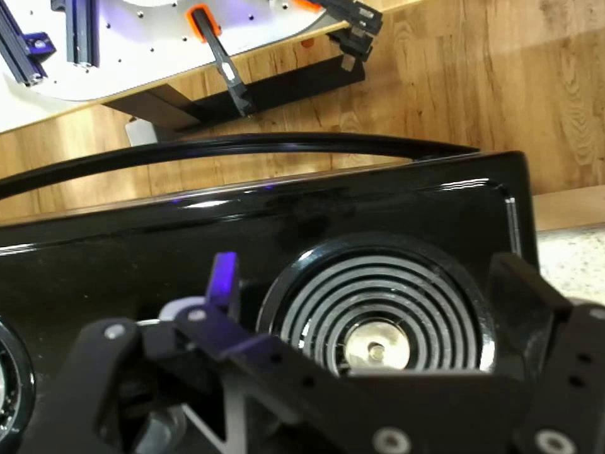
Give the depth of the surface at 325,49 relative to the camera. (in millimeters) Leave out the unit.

1273

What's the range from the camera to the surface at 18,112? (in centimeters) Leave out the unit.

53.4

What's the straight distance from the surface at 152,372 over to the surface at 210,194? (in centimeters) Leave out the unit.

35.0

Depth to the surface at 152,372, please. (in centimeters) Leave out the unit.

11.1

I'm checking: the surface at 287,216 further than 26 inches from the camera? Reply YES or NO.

NO

